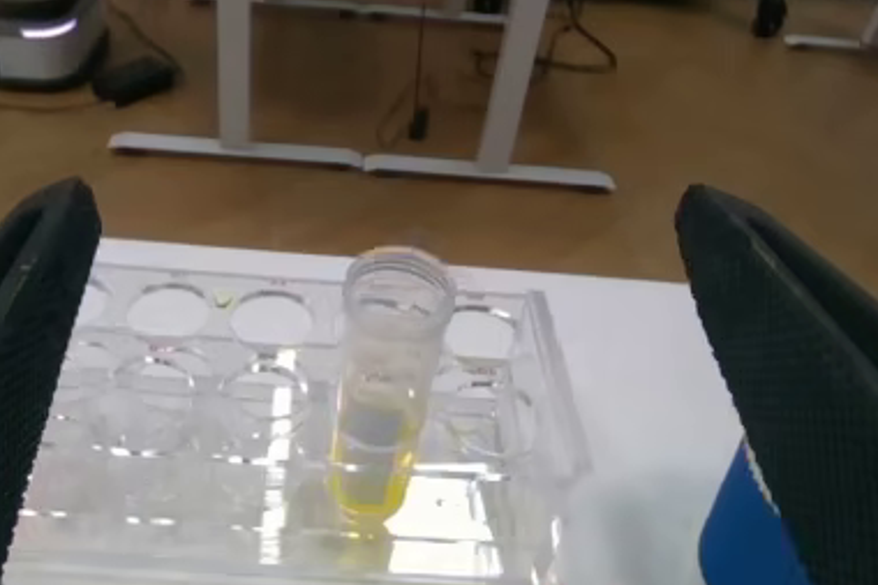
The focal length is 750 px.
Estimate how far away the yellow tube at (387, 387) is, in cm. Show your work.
True size: about 2.9 cm
Endpoints: (339, 375), (431, 398)
Apparent size = sqrt((431 - 339)^2 + (398 - 375)^2) = 95 px
Distance = focal length * true size / apparent size = 750 * 2.9 / 95 = 22.9 cm
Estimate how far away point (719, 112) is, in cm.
215.1
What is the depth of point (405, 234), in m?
1.592
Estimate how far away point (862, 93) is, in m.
2.317
